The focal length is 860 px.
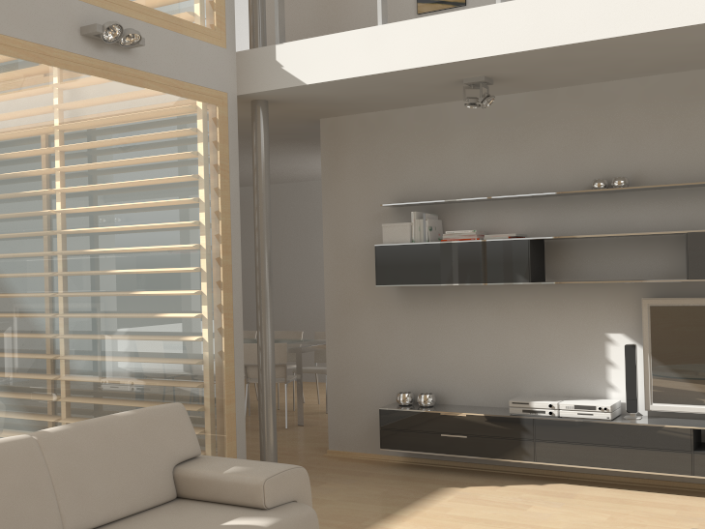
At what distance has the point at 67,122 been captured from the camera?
4719mm

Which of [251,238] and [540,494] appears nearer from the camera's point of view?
[540,494]

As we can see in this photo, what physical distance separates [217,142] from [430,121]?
64.4 inches

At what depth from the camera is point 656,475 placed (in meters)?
5.55

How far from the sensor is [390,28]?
5320mm

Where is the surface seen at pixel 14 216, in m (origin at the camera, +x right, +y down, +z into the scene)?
(-1.71, -0.24, 4.42)

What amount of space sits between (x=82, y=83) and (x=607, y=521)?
151 inches

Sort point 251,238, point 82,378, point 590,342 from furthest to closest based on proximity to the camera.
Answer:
point 251,238
point 590,342
point 82,378

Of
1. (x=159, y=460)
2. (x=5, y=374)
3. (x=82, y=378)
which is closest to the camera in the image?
(x=159, y=460)

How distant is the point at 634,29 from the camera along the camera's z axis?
4535 mm

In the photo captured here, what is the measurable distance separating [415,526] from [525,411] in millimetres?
1281

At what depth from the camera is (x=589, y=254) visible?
5.77 metres

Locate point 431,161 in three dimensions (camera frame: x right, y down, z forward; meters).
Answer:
(0.59, -0.77, 6.39)

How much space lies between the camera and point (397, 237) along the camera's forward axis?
20.4ft

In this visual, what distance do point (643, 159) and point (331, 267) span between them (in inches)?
101

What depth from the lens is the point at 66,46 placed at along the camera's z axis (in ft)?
15.5

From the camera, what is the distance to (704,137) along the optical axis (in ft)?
17.6

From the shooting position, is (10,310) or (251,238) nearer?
(10,310)

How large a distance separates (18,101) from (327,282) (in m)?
3.02

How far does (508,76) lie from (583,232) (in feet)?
3.88

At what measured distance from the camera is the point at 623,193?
5.65m

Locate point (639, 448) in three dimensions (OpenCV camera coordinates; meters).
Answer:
(1.81, 1.16, 5.31)

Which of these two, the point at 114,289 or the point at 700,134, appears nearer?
the point at 114,289
